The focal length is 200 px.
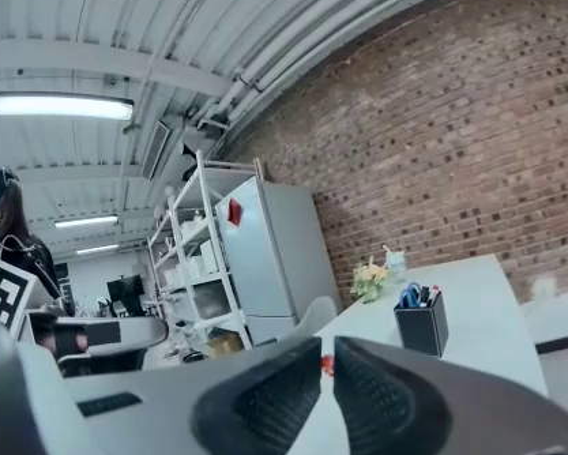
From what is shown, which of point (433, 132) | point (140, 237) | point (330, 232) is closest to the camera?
point (433, 132)

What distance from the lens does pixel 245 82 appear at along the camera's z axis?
1.579 meters

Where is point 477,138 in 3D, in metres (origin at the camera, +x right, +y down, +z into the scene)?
(1.068, -0.533, 0.793)

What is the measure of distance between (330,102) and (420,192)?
3.312 ft

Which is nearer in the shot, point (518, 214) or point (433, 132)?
point (518, 214)

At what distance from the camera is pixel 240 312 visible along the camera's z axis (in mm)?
1520

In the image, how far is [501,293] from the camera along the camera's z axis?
0.373 meters

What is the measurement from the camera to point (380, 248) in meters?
1.308

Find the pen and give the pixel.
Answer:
[324,361]

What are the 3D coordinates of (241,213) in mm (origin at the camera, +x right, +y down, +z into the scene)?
(-272, -91, 1338)

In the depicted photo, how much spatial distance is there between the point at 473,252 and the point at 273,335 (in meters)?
1.358

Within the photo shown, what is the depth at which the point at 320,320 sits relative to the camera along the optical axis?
894 mm

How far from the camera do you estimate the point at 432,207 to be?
103.4cm

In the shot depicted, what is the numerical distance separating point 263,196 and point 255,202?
0.193 feet

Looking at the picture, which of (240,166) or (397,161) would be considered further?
(240,166)

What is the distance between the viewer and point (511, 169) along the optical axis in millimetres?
675

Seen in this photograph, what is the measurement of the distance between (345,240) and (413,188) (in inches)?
24.80

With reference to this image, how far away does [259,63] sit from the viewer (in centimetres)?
142.7
